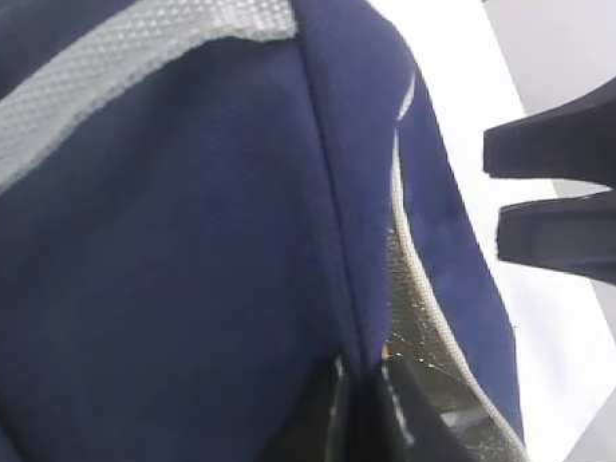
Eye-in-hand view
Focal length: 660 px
For point (x=539, y=320) and point (x=374, y=437), whose distance to the camera is larger?
point (x=539, y=320)

So is point (x=577, y=461) further from the camera than 2 m, would you say? True or false?
false

Depth-wise, point (x=221, y=273) or point (x=516, y=315): which comes first?
point (x=221, y=273)

Please give distance of point (x=221, y=273) from point (x=516, y=315). Give it in m. Roughly is fine.
0.61

How far off is point (x=547, y=402) from whoever took this picture in m? Roughly is fine.
0.66

Range to point (x=480, y=182) in m? Roughly is fine.
0.71

